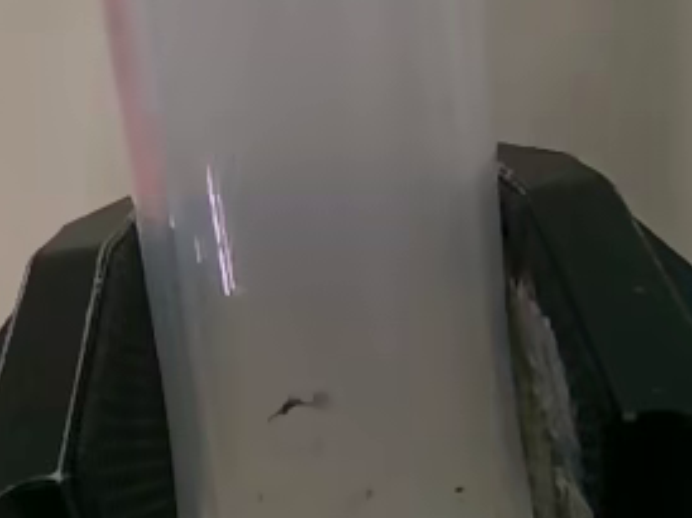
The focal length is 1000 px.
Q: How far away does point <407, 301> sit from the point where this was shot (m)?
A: 0.081
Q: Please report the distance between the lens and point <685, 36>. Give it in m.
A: 0.106
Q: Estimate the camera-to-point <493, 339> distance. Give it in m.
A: 0.085
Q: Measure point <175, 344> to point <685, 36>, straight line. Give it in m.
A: 0.062
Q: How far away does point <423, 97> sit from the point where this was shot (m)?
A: 0.079
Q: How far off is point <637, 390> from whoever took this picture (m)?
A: 0.066
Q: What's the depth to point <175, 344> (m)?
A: 0.083
